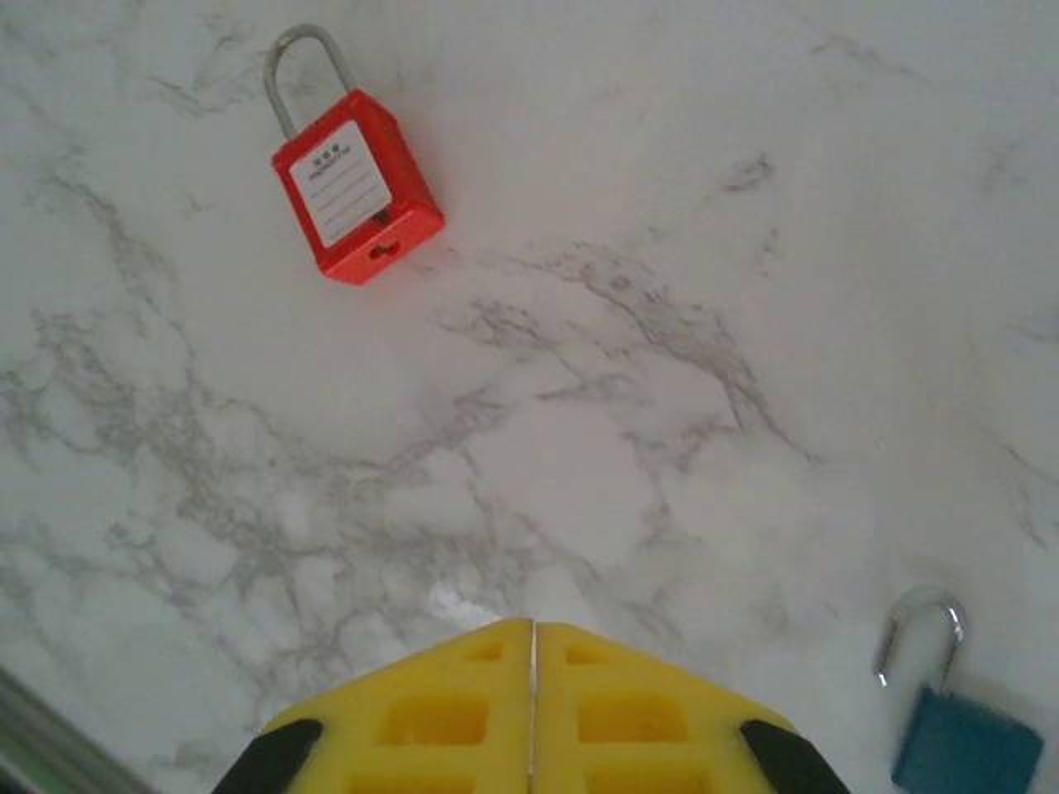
<question>If a cursor that belongs on the red padlock at (351, 177) sat on the dark green padlock at (962, 748) instead, which way would it be off, left or right?</question>
<answer>right</answer>
<question>Which direction, as seen by the camera, would carry the dark green padlock at (962, 748) away from the red padlock at (351, 177) rather than toward it: left or right?</question>
<answer>right</answer>
